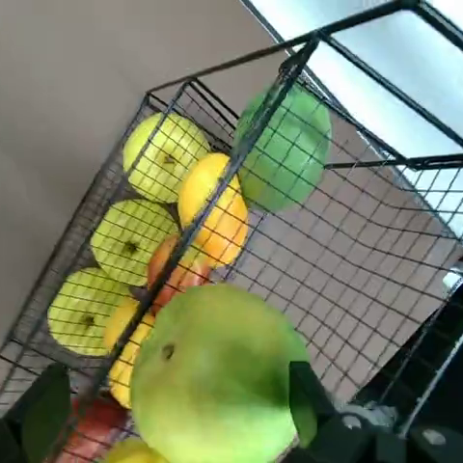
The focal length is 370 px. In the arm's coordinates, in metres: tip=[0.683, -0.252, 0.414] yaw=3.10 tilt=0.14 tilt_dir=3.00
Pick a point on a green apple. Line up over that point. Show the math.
Green apple: at (136, 226)
Going straight down, the gripper lands at: (182, 363)
Gap right in the image ≈ -0.031 m
Gap up in the image ≈ 0.025 m
Image right, in the arm's axes = (cos(yaw), sin(yaw)) = (cos(3.10), sin(3.10)) = (-0.999, 0.042)
Image up, in the arm's axes = (-sin(yaw), cos(yaw)) = (-0.042, -0.999)
Move = gap right × image right + gap up × image up = -0.031 × (-0.999, 0.042) + 0.025 × (-0.042, -0.999) = (0.030, -0.026) m
Goal = tip + move = (0.683, -0.252) + (0.030, -0.026) = (0.713, -0.278) m
Length of the move = √(0.030² + (-0.026)²) = 0.040 m
Lined up before the move (within 0.02 m)? 0.040 ≥ 0.02, so no
